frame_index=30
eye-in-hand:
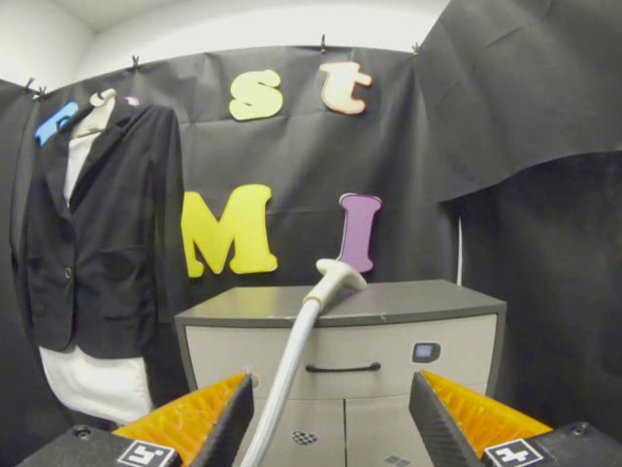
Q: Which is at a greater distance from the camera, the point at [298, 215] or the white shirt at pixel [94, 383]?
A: The point at [298, 215]
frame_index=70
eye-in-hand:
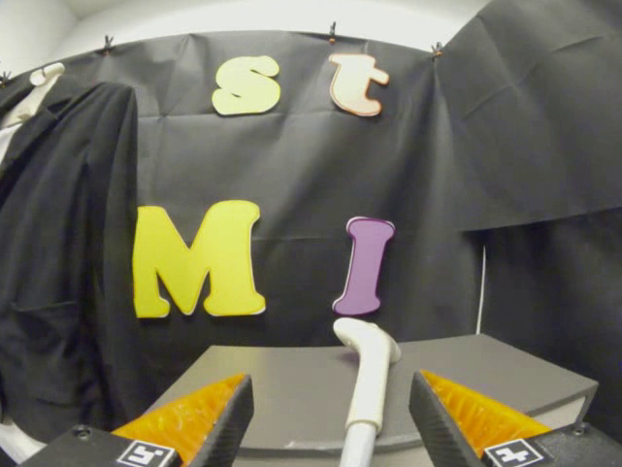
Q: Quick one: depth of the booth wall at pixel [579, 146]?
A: 404 millimetres
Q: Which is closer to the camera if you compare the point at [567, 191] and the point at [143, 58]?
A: The point at [567, 191]
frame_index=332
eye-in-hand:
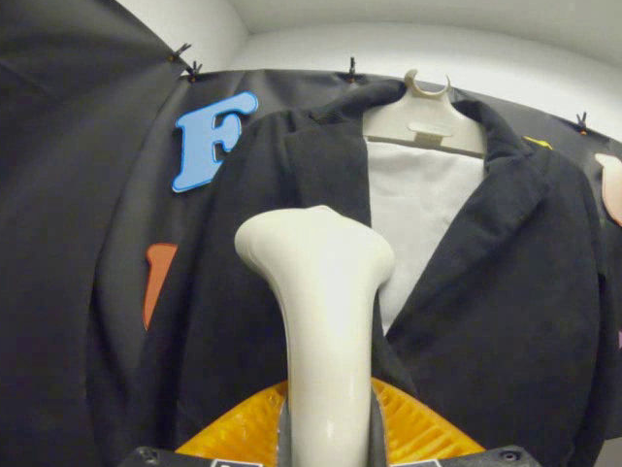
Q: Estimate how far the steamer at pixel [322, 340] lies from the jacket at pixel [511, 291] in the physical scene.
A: 177 millimetres
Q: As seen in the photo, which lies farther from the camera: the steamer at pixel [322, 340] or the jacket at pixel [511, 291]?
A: The jacket
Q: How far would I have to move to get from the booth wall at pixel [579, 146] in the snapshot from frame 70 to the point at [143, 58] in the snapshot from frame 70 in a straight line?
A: 1203 millimetres
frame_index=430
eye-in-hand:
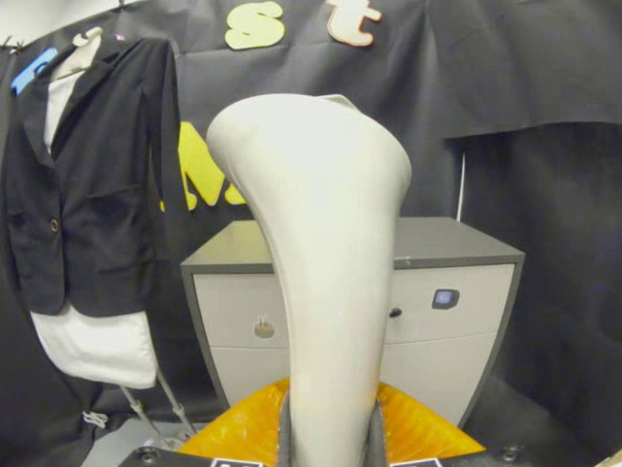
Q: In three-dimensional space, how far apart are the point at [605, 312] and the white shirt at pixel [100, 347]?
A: 1005 millimetres
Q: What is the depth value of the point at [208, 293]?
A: 458 millimetres
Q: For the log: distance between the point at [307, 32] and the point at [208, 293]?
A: 965 millimetres
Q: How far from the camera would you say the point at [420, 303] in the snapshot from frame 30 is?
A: 515 millimetres
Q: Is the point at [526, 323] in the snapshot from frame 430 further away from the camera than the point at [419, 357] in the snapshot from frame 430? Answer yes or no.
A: Yes
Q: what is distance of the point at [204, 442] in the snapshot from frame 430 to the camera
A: 77 millimetres
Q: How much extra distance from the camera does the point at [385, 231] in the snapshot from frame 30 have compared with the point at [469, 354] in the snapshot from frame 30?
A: 669 millimetres
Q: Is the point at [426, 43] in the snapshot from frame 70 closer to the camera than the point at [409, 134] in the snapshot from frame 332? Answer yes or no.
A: No
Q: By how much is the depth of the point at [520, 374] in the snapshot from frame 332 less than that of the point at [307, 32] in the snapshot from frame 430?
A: 678 millimetres
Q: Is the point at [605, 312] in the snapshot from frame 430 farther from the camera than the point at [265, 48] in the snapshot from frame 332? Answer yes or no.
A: No
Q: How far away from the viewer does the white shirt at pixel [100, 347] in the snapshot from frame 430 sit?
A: 477 millimetres
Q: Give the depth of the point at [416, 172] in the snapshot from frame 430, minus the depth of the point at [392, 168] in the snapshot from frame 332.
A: 765 millimetres
